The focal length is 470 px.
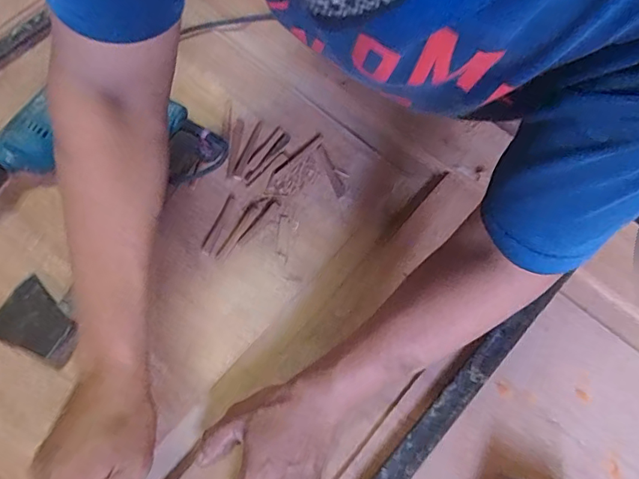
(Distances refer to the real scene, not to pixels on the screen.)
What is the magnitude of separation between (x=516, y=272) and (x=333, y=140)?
13.10 inches

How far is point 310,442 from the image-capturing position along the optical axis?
0.474 meters

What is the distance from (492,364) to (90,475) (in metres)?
0.408

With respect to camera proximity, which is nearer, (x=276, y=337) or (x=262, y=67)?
(x=276, y=337)

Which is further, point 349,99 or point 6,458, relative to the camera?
point 349,99

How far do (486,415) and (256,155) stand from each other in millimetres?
419

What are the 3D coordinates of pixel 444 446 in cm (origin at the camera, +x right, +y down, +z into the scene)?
(13.7, 22.8, 52.6)

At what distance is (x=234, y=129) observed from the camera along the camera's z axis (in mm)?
633

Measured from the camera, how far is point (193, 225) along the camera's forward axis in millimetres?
583

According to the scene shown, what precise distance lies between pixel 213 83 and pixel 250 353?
371 mm

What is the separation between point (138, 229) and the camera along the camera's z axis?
0.403 meters

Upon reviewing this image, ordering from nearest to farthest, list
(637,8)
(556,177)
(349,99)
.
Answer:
(637,8)
(556,177)
(349,99)

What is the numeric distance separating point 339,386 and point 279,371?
3.96 inches

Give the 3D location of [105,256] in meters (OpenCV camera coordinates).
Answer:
(-0.179, 0.014, 0.393)

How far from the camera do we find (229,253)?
579 millimetres

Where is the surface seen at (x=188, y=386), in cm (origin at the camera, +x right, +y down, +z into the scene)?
(-14.8, 16.5, 53.0)

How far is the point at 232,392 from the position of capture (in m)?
0.532

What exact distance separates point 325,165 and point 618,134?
389mm

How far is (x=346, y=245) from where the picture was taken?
59.1cm

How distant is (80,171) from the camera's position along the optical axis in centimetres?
37.8

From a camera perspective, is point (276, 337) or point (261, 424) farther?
point (276, 337)

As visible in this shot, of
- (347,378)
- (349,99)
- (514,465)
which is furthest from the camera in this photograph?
(349,99)

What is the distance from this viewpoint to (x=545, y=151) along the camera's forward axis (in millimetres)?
309
